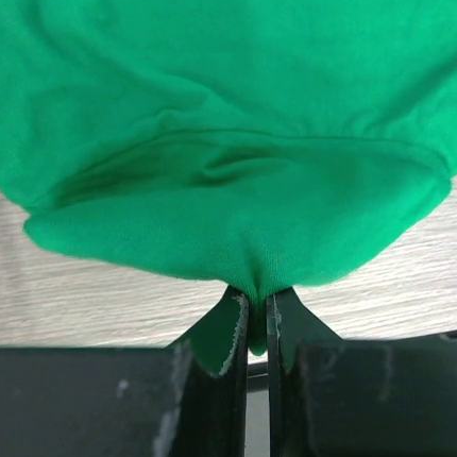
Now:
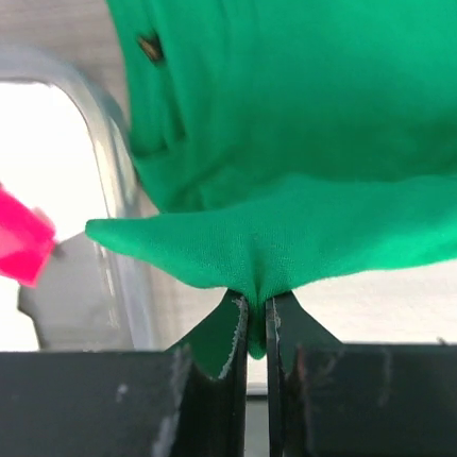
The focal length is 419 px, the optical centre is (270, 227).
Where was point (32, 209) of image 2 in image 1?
out of view
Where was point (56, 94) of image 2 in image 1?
out of view
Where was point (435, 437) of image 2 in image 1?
on the gripper
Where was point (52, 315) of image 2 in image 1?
out of view
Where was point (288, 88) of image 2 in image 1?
out of view
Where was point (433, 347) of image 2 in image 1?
on the gripper
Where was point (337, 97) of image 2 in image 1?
out of view
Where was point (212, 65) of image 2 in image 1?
out of view
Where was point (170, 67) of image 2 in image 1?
out of view
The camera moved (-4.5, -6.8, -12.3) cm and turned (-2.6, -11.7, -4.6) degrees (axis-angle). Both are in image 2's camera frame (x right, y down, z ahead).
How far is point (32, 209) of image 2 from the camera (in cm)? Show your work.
Match in image 1: out of view, so can't triangulate
Estimated depth: about 29.8 cm
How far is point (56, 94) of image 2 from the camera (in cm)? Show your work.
Match in image 1: out of view, so can't triangulate
Estimated depth: about 24.7 cm
